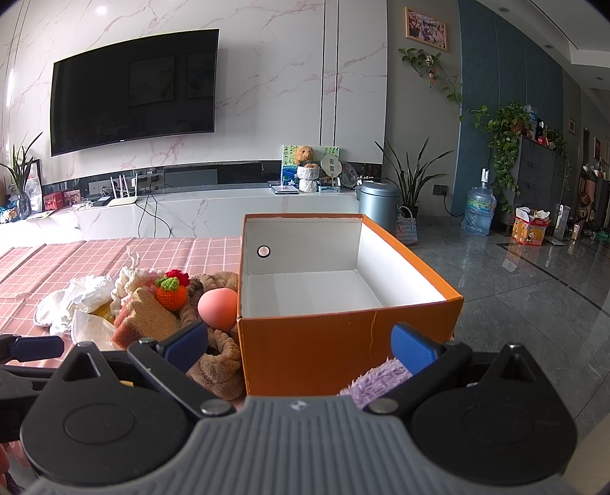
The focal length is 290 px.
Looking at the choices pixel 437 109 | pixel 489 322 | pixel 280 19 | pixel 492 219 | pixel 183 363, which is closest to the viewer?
pixel 183 363

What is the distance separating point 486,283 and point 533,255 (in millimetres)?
914

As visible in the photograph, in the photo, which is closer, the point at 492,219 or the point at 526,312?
the point at 526,312

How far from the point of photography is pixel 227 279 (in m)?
0.404

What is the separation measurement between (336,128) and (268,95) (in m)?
0.485

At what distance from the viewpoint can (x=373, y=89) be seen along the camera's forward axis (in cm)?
164.7

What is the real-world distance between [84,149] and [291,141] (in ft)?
4.410

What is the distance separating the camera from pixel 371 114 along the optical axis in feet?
5.634

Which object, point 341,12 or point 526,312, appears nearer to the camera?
point 526,312

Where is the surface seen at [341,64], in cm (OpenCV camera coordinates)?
(25.7, -124.2, 153.6)

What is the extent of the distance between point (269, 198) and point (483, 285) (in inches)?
50.03

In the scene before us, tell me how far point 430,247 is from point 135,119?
199.8cm

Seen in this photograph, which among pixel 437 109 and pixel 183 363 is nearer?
pixel 183 363

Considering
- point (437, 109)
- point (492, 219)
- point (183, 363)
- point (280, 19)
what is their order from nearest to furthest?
point (183, 363) → point (280, 19) → point (437, 109) → point (492, 219)

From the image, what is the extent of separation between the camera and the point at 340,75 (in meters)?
1.569

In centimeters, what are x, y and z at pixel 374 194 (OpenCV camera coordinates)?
(39.3, -33.2, 150.0)

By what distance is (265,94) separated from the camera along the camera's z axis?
1532 mm

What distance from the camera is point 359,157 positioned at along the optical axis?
1831 mm

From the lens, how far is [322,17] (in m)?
1.362

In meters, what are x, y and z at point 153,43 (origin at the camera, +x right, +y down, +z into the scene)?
(-0.867, -1.234, 1.140)

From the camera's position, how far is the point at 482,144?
77.26 inches

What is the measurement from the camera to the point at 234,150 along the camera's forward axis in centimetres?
164.1

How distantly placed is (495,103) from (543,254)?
4.476 ft
